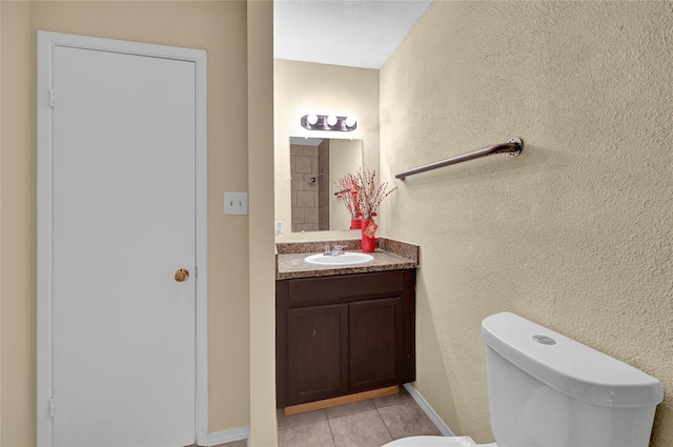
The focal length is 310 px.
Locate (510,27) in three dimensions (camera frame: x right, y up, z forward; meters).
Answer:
(0.66, 0.74, 1.17)

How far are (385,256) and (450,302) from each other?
67 cm

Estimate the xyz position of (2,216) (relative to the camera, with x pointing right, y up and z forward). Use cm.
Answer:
(-143, 3, 133)

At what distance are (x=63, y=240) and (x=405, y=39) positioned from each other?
85.9 inches

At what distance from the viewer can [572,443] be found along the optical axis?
0.74 meters

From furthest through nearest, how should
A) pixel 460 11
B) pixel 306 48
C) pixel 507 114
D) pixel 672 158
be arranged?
1. pixel 306 48
2. pixel 460 11
3. pixel 507 114
4. pixel 672 158

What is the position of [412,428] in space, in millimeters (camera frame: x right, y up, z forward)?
(415, -1117, 1685)

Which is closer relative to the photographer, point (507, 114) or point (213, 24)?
point (507, 114)

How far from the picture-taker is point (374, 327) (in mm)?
1853

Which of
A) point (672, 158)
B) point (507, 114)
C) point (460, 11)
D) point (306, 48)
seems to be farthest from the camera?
point (306, 48)

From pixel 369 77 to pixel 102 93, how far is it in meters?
1.76

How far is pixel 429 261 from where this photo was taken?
176 cm

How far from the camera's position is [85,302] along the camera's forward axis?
1428 mm

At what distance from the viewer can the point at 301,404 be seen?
179cm

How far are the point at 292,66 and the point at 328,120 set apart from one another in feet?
1.52

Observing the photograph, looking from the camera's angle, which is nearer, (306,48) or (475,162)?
(475,162)

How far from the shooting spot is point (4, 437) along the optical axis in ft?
4.42

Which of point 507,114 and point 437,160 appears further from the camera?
point 437,160

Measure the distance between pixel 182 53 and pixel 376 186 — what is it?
1536 millimetres

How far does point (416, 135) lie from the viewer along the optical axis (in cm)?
187

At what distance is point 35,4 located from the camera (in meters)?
1.36

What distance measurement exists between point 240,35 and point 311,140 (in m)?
0.87

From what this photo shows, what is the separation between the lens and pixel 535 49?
1055 mm
